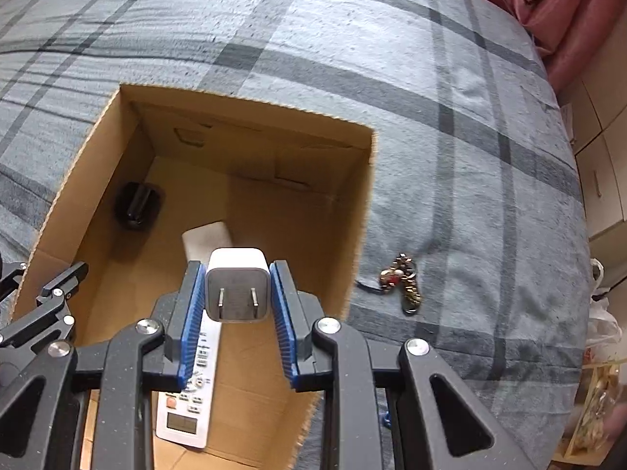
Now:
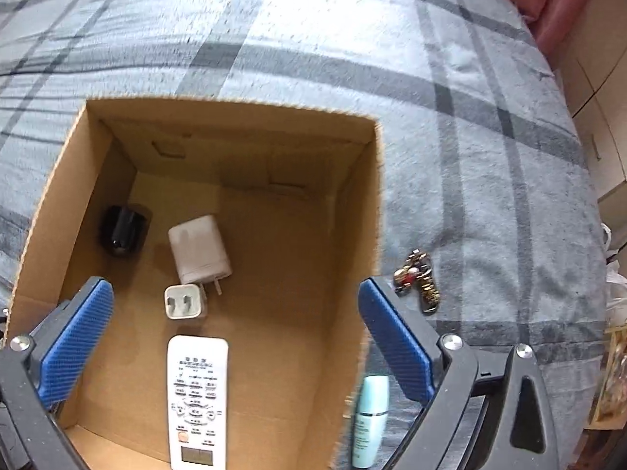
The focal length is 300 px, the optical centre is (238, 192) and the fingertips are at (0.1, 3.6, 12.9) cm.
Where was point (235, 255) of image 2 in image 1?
[238, 240]
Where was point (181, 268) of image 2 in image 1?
[188, 246]
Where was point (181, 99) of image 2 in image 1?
[206, 93]
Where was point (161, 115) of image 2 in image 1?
[185, 105]
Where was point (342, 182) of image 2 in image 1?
[341, 184]
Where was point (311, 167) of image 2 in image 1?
[314, 167]
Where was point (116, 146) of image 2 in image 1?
[142, 128]
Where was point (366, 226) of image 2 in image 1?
[354, 225]
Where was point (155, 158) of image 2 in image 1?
[175, 143]
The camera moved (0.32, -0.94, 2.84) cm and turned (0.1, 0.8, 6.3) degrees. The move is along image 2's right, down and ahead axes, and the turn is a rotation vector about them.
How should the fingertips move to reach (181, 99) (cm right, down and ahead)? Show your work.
Match in image 1: (206, 93)
Lens distortion: too large to triangulate
Estimated depth ≈ 18.9 cm
Right of the camera ≈ -3.7 cm
Down from the camera ≈ -6.1 cm
Offset = (right, down, depth) − fingertips = (-3.7, -6.1, 18.9) − (0.1, 3.6, 12.9) = (-3.8, -9.7, 6.0) cm
If I closed now, would that point be between the fingertips? no
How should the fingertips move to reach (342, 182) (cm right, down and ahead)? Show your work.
Match in image 1: (341, 184)
Lens distortion: small
With the camera's turn undone = (341, 184) rotated by (-0.1, -0.8, -6.3) degrees = (335, 174)
Parallax in y = 174 − 182 = -8 px, too small to triangulate
Estimated depth ≈ 23.8 cm
Right of the camera ≈ 8.6 cm
Down from the camera ≈ -0.8 cm
Offset = (right, down, depth) − fingertips = (8.6, -0.8, 23.8) − (0.1, 3.6, 12.9) = (8.5, -4.4, 10.9) cm
If I closed now, would that point be between the fingertips? no
